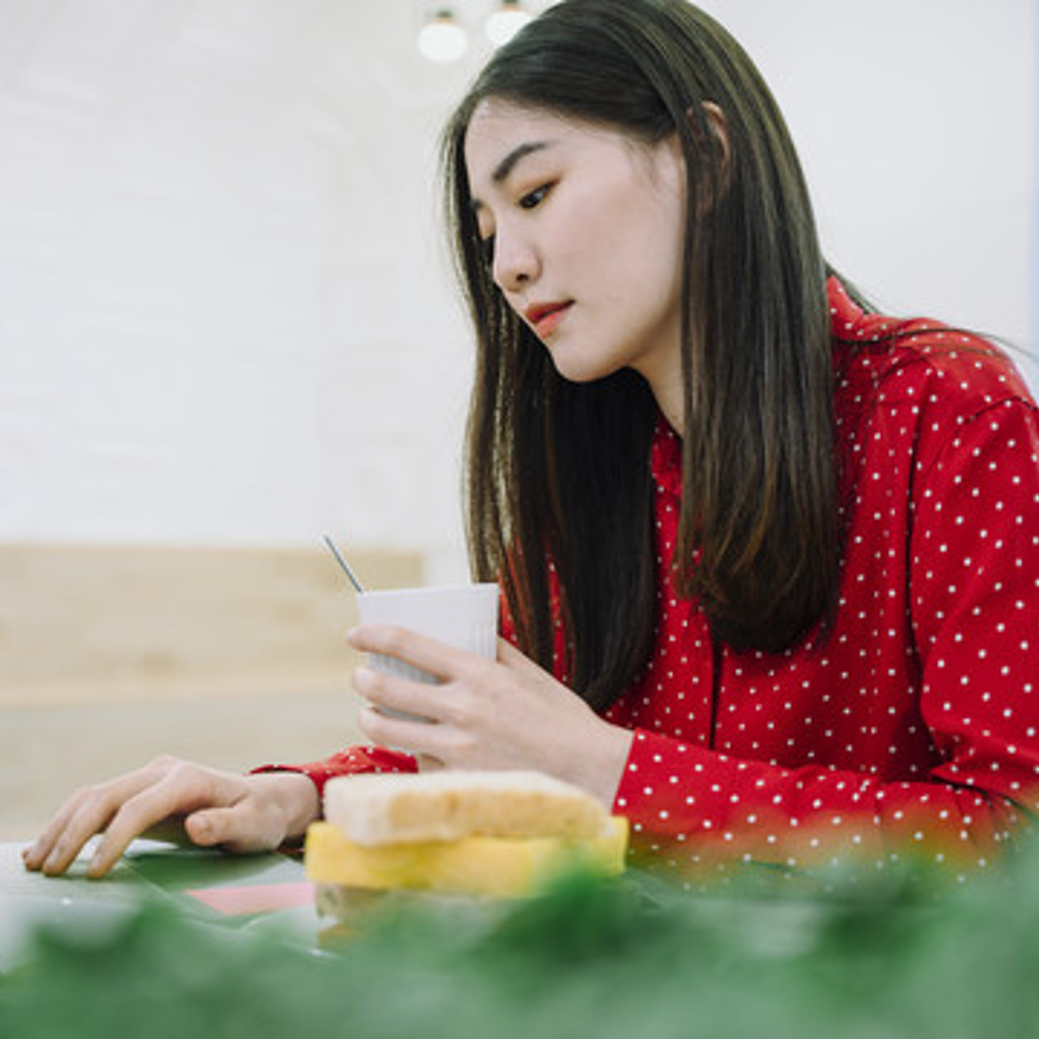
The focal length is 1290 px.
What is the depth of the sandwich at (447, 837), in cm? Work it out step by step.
Endpoints: (305, 864), (628, 821)
Actual size ≈ 12.2 cm
Size in the image = √((628 - 305)² + (864 - 821)²) = 326 px
Distance from the camera = focal length · actual size / size in the image = 1290 · 12.2 / 326 = 48.3 cm
